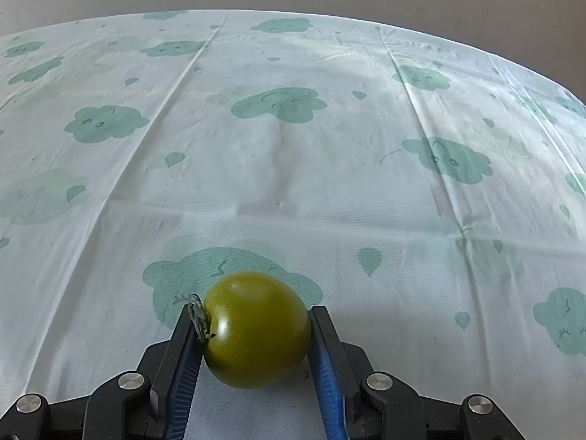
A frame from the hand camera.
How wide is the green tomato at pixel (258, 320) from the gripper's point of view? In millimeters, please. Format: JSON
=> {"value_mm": 30}
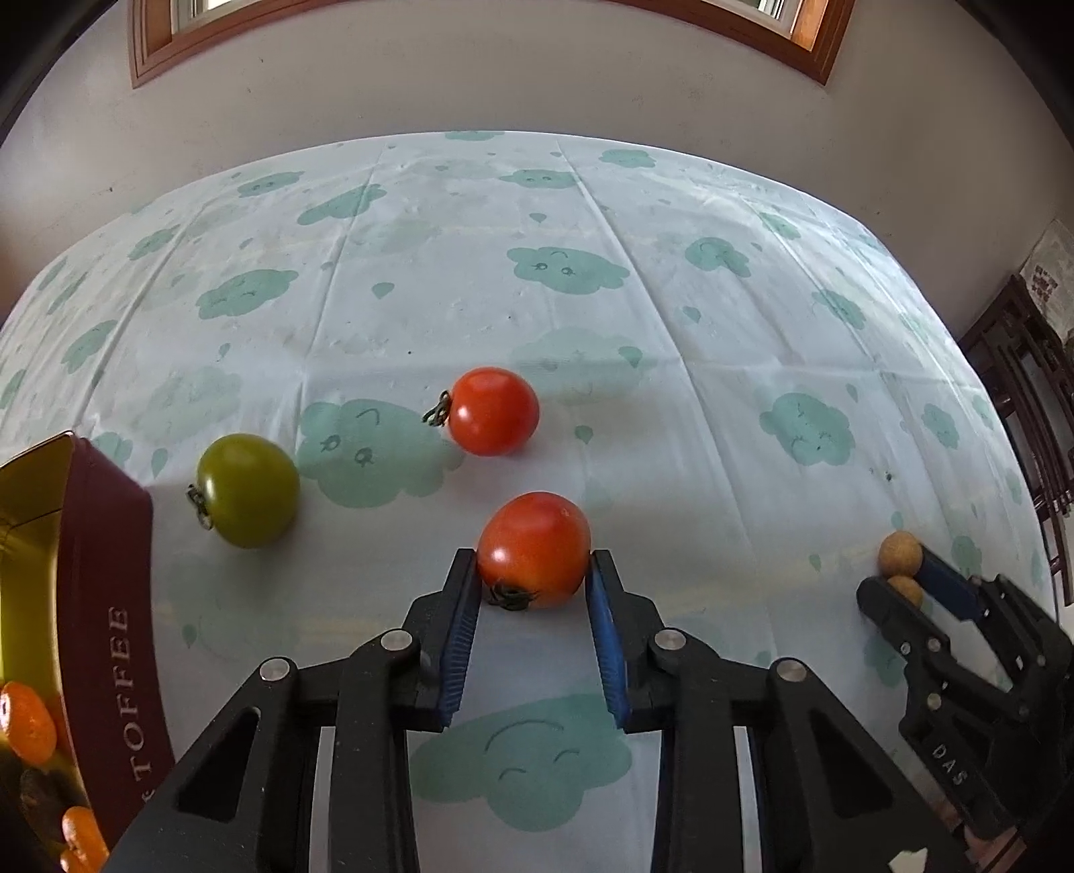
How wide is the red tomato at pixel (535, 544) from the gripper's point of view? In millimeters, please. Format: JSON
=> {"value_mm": 31}
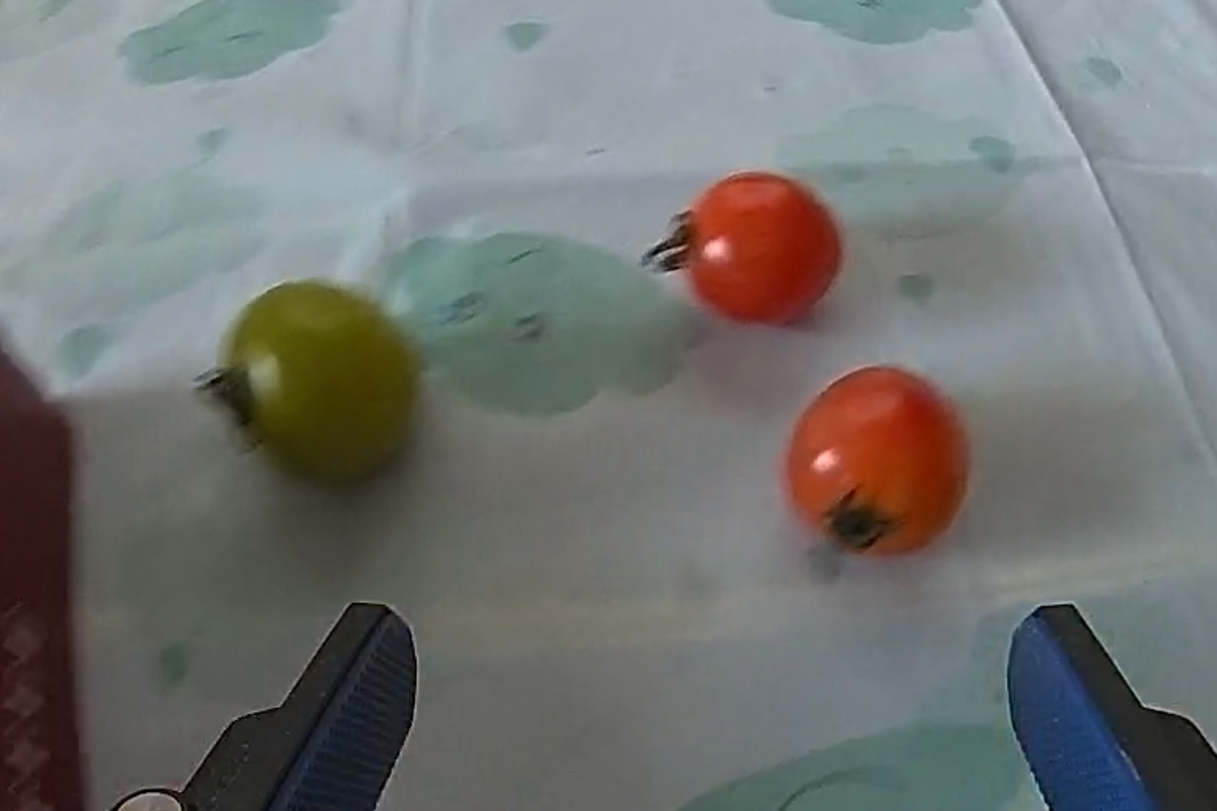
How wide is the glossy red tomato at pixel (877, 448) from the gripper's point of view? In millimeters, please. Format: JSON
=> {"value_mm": 31}
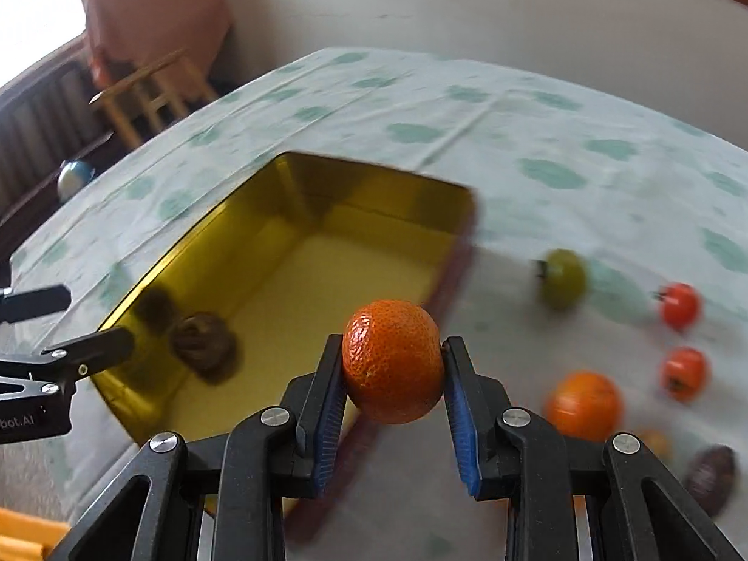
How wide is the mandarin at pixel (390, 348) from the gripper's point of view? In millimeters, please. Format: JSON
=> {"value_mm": 28}
